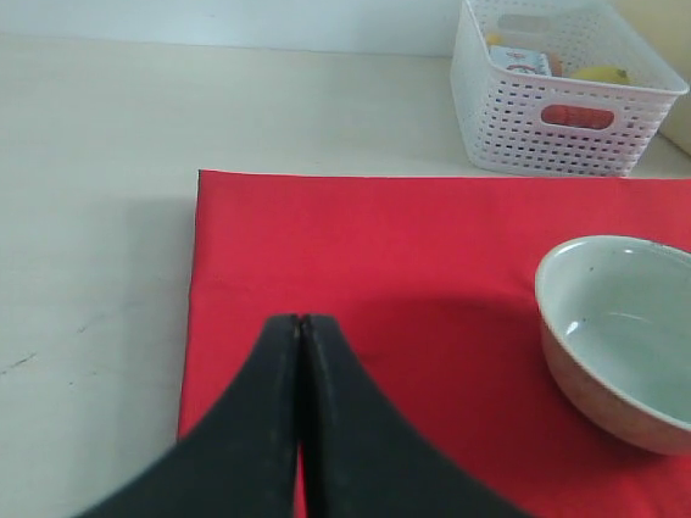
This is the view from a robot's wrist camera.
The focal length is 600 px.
sideways move to the bowl @ (624, 337): right 18 centimeters
fingertips to the basket @ (545, 116): 40 centimeters
fingertip advance needed to reach the bowl @ (624, 337): 19 centimeters
